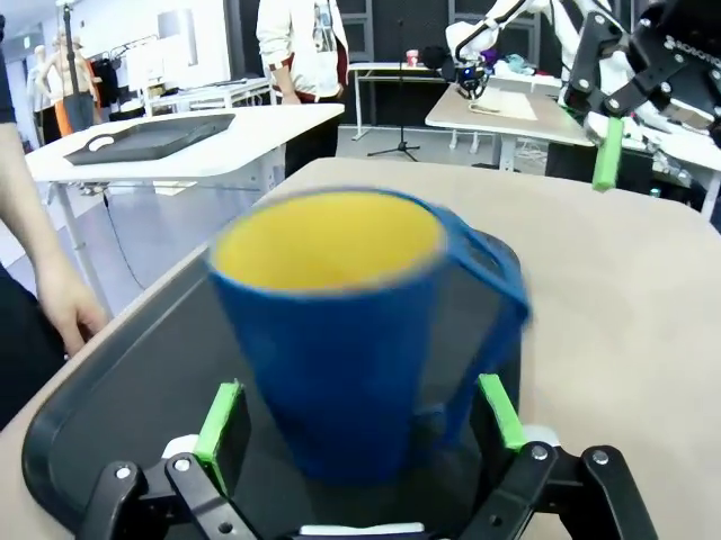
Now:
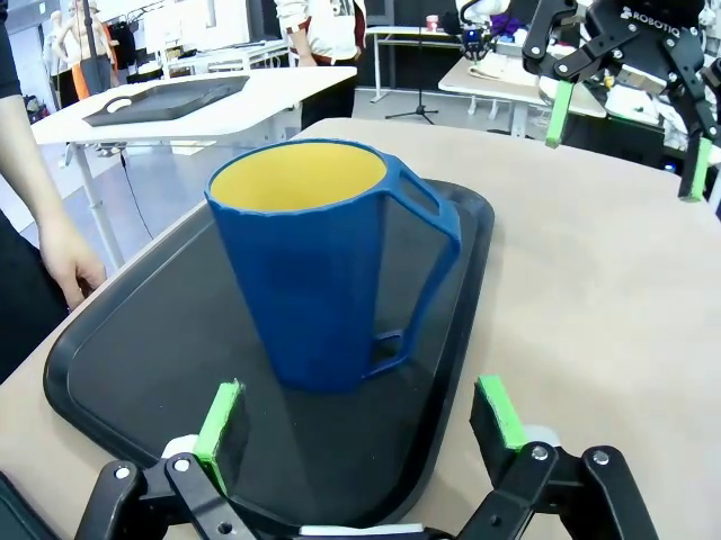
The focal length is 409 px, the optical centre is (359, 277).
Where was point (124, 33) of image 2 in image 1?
[107, 70]
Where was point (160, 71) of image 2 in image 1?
[142, 109]
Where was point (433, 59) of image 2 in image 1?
[414, 94]
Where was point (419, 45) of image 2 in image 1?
[400, 81]
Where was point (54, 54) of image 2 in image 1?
[37, 90]
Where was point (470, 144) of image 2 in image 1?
[475, 182]
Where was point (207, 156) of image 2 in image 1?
[191, 197]
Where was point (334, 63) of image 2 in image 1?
[318, 100]
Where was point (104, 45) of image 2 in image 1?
[87, 81]
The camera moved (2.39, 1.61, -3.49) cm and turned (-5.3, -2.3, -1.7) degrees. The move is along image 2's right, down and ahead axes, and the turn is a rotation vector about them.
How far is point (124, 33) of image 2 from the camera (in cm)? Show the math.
Same point in image 1: (107, 70)
Lens distortion: too large to triangulate
Estimated depth ≈ 393.7 cm
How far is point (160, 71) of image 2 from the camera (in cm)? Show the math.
Same point in image 1: (142, 109)
Lens distortion: too large to triangulate
Estimated depth ≈ 312.0 cm
